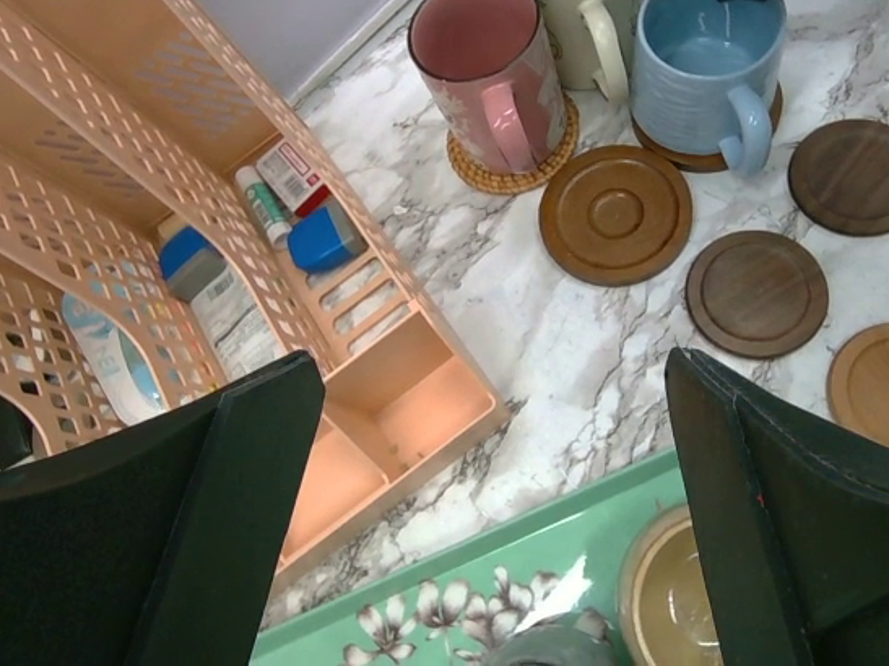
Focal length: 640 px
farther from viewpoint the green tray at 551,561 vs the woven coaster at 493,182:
the woven coaster
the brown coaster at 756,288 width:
8.9cm
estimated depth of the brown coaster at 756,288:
42.0cm
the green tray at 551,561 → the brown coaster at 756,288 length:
21.8cm
